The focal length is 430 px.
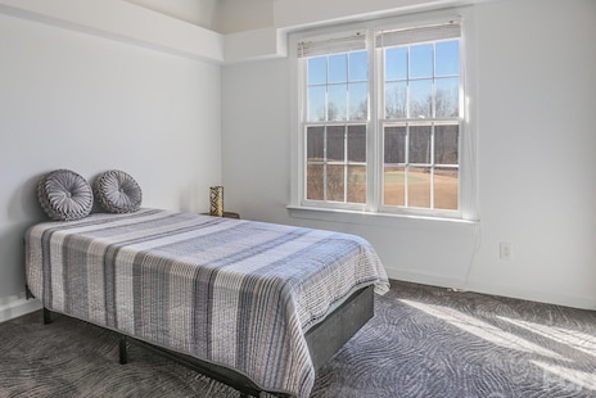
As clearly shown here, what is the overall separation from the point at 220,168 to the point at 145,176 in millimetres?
1020

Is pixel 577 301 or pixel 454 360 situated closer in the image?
pixel 454 360

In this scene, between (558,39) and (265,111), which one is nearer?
(558,39)

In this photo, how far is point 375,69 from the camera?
3.82 metres

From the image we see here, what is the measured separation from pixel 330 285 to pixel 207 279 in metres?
0.61

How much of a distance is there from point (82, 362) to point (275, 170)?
253 centimetres

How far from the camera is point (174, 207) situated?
4.13 meters

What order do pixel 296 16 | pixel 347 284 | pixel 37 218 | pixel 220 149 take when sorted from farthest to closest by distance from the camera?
pixel 220 149
pixel 296 16
pixel 37 218
pixel 347 284

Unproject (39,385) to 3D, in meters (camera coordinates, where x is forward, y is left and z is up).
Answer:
(2.11, 1.28, -0.92)

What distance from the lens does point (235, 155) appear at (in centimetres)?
459

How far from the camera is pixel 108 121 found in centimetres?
343

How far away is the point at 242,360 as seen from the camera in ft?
6.20

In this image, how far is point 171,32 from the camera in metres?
3.71

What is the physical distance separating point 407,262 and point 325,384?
1847 mm

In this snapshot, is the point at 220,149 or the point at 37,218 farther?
the point at 220,149

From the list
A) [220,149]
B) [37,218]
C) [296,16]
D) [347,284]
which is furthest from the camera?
[220,149]

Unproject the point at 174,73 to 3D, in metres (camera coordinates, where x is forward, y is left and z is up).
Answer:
(4.01, 1.20, 1.21)

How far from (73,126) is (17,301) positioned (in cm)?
132

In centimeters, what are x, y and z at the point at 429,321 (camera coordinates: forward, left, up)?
(301, -86, -81)

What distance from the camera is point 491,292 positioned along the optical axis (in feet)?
11.6

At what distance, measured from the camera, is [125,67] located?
3530 millimetres

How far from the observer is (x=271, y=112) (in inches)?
170

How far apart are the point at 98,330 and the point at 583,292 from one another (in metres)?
3.34
